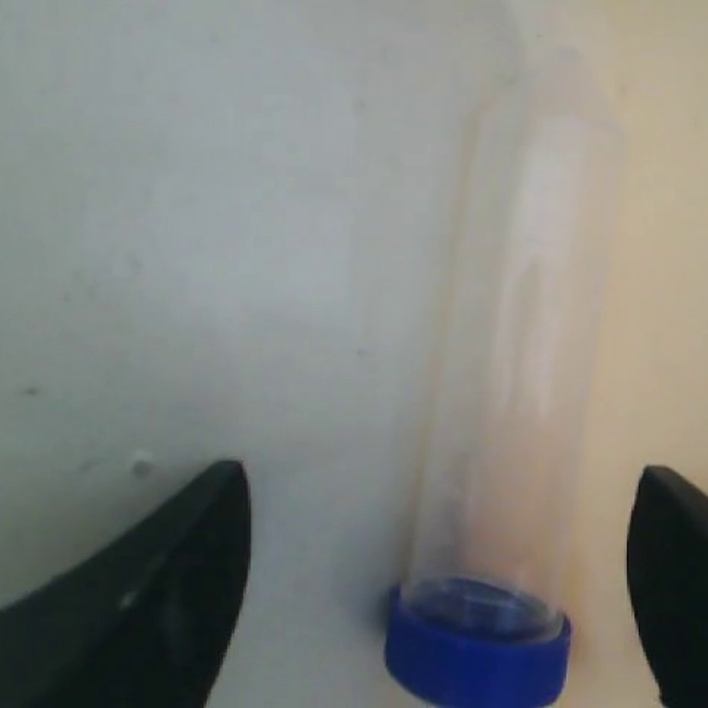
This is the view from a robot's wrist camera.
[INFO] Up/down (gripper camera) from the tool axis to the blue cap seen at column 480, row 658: down
